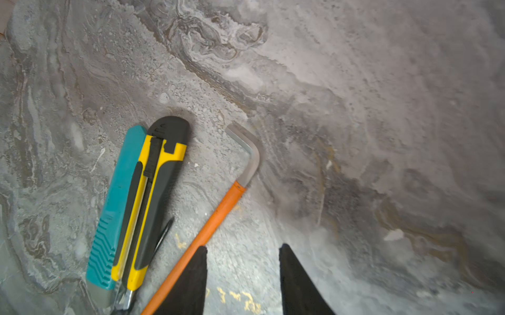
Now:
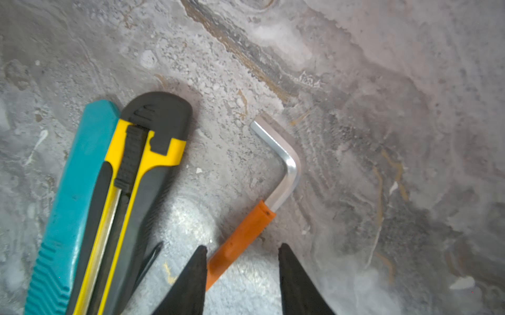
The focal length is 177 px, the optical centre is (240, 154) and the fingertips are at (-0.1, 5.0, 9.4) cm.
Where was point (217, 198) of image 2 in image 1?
[208, 183]
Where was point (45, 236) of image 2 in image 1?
[101, 216]
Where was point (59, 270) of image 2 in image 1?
[109, 236]
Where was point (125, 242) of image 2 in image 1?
[149, 213]
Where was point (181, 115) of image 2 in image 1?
[182, 128]
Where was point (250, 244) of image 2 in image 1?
[231, 214]
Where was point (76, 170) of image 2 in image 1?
[121, 170]
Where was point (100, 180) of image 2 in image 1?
[135, 174]
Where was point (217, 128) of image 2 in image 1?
[206, 135]
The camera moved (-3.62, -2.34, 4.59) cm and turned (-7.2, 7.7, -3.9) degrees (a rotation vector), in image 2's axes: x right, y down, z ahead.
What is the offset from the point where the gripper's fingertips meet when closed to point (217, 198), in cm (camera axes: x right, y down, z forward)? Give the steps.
Match in image 1: (208, 183)
Lens distortion: small
Without the rotation = (208, 183) rotated by (7.2, -7.7, 3.9) degrees = (182, 158)
Parallax in y = 158 - 198 = -40 px
Pixels from centre = 158 - 154 = 4 px
Depth = (focal length * move down - pixels from centre * move ahead) / parallax = (177 * (-2.34) - 4 * 4.59) / (-40) = (-414.18 - 18.36) / (-40) = -432.54 / (-40) = 10.8 cm
Right of the camera = (x - centre x) * depth / focal length = (217 - 240) * 10.8 / 177 = -1.4 cm
Down from the camera = (y - centre y) * depth / focal length = (198 - 154) * 10.8 / 177 = 2.7 cm
Offset = (right, down, depth) - fingertips = (-1.4, 2.7, 10.8) - (-0.1, 5.0, 9.4) = (-1.3, -2.3, 1.4) cm
Between the fingers? no
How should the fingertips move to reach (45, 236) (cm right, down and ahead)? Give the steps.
Match in image 1: (101, 216)
Lens distortion: small
Without the rotation = (101, 216) rotated by (7.2, -7.7, 3.9) degrees = (60, 187)
Parallax in y = 187 - 236 = -49 px
Pixels from centre = 187 - 154 = 33 px
Depth = (focal length * move down - pixels from centre * move ahead) / parallax = (177 * (-2.34) - 33 * 4.59) / (-49) = (-414.18 - 151.47) / (-49) = -565.65 / (-49) = 11.5 cm
Right of the camera: about -12.7 cm
Down from the camera: about 5.0 cm
Offset = (right, down, depth) - fingertips = (-12.7, 5.0, 11.5) - (-0.1, 5.0, 9.4) = (-12.6, 0.0, 2.1) cm
Between the fingers? no
